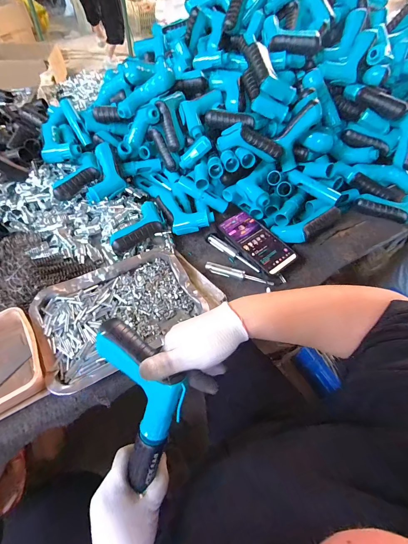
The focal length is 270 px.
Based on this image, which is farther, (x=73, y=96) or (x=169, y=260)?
(x=73, y=96)

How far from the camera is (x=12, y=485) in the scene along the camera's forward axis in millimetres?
569

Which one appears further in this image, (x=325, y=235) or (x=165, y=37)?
(x=165, y=37)

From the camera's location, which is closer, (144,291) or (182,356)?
(182,356)

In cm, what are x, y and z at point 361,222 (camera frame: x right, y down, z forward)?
(34.6, -10.8, 58.9)

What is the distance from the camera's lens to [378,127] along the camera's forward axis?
623 millimetres

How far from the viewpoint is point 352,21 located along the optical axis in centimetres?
65.9

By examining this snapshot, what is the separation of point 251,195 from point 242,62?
0.387 metres

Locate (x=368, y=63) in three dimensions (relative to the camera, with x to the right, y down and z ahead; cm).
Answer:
(37.1, -47.0, 60.8)

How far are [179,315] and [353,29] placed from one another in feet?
2.603

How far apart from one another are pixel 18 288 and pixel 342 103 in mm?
800

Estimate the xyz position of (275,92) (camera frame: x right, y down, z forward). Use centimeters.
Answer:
(14.6, -36.7, 55.2)

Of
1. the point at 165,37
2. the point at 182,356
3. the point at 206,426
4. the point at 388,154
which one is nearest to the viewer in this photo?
the point at 182,356

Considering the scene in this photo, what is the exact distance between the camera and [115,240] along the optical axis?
19.67 inches

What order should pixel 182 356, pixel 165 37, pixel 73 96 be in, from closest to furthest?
1. pixel 182 356
2. pixel 165 37
3. pixel 73 96

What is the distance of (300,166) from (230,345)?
0.487 meters

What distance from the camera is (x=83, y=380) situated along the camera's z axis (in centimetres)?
37.5

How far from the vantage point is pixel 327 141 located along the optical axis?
1.870 feet

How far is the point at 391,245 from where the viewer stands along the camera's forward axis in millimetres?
784

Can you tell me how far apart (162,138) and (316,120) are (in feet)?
1.103

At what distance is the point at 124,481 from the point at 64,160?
25.27 inches

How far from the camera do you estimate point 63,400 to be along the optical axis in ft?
1.243

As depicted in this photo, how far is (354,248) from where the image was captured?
547 millimetres
